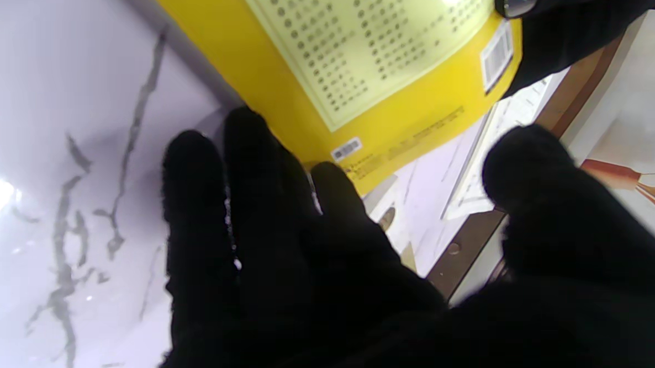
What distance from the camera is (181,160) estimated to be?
3.58 inches

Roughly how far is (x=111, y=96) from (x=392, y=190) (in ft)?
0.585

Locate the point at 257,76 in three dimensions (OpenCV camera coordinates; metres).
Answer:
(-0.025, -0.039, 0.109)

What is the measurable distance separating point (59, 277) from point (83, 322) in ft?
0.074

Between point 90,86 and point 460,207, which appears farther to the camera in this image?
point 460,207

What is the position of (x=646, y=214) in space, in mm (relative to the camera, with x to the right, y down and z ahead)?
(507, 49, 474)

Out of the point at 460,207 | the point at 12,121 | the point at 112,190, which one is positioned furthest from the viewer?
the point at 460,207

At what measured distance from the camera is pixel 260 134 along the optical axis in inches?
4.08

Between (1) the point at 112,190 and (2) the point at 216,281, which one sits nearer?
(2) the point at 216,281

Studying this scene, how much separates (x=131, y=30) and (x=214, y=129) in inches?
1.53

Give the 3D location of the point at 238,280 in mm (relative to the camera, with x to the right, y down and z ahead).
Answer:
(-23, 25, 77)

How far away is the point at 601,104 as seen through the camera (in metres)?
0.618

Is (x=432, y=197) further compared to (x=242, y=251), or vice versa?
(x=432, y=197)

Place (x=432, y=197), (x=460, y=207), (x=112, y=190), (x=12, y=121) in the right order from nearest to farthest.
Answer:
1. (x=12, y=121)
2. (x=112, y=190)
3. (x=432, y=197)
4. (x=460, y=207)

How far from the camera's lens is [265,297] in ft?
0.232

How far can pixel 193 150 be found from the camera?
0.093 m

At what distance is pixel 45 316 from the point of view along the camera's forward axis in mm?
97

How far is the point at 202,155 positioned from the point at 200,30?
0.039m

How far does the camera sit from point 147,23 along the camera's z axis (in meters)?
0.086

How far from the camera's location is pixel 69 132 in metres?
0.083

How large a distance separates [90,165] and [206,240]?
45 mm

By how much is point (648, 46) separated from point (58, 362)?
1.028 m

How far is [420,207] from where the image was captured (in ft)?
0.891
